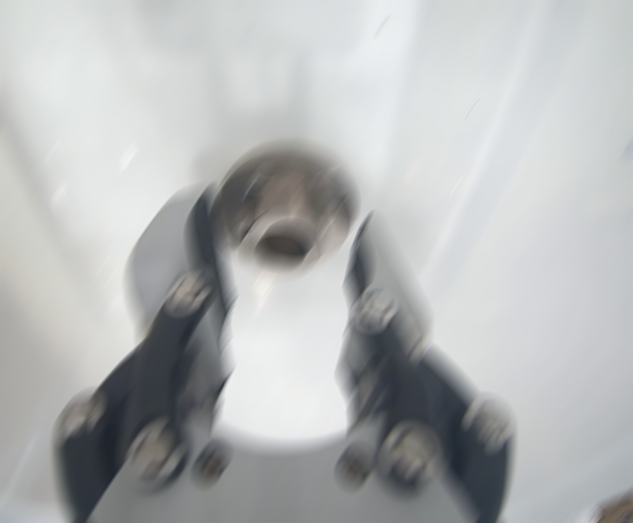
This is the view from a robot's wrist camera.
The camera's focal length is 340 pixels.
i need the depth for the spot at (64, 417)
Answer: Somewhere near 6.7 cm.
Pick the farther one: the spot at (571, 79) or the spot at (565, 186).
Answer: The spot at (565, 186) is more distant.
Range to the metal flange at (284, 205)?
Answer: Maybe 11.7 cm.
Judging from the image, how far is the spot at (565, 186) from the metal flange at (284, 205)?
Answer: About 12.0 cm apart.
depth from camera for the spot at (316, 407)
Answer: Close to 27.7 cm.
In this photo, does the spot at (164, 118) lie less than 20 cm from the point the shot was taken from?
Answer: yes
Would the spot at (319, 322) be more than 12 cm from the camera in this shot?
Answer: yes
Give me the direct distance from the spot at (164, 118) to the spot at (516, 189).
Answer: That's roughly 14.2 cm.
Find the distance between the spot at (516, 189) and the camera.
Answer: That's 14.5 cm.
